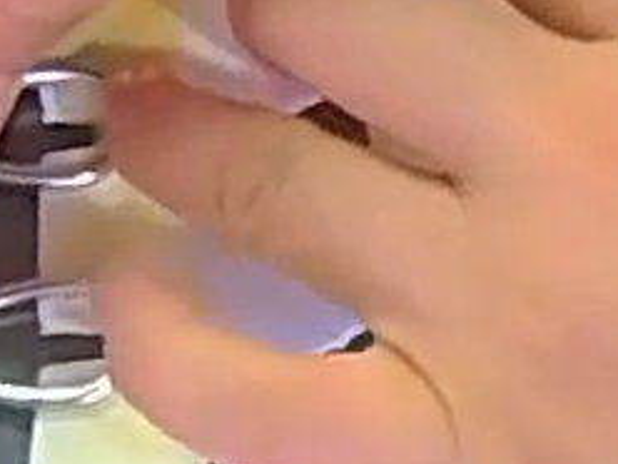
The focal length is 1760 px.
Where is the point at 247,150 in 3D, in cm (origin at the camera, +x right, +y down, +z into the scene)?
(-0.8, -1.0, 21.6)

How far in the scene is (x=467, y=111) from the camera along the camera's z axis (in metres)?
0.20

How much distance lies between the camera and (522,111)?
0.643 ft

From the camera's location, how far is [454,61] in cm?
20.3

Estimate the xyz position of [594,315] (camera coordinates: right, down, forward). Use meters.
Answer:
(0.029, 0.009, 0.185)

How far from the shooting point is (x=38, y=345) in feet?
0.80

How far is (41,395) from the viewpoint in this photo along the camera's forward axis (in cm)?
23.6

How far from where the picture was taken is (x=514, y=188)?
0.19m

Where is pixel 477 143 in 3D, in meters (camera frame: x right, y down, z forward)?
(0.018, -0.010, 0.197)

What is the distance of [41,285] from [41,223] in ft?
0.04

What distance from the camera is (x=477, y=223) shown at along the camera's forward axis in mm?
194

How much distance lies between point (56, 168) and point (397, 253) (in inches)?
2.75

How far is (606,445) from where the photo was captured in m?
0.18

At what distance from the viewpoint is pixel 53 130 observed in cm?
25.6
